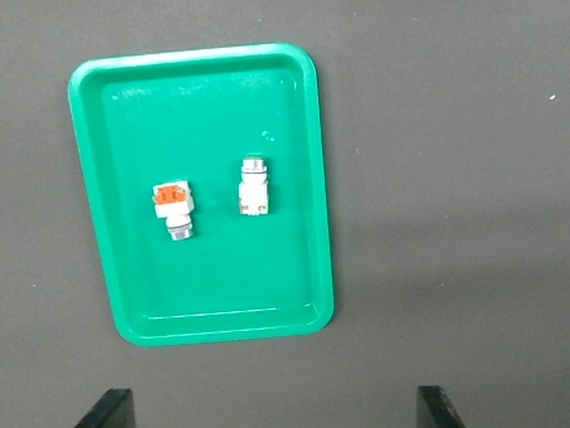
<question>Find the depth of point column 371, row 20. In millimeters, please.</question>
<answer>about 528 millimeters</answer>
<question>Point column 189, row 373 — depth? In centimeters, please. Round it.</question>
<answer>about 63 centimeters</answer>
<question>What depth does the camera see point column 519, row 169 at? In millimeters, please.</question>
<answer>about 557 millimeters</answer>
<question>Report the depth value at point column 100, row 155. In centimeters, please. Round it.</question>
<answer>about 55 centimeters</answer>
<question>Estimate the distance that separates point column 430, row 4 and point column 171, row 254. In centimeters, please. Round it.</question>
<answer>about 41 centimeters</answer>
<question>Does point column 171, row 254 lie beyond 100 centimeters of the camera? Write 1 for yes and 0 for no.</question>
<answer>0</answer>
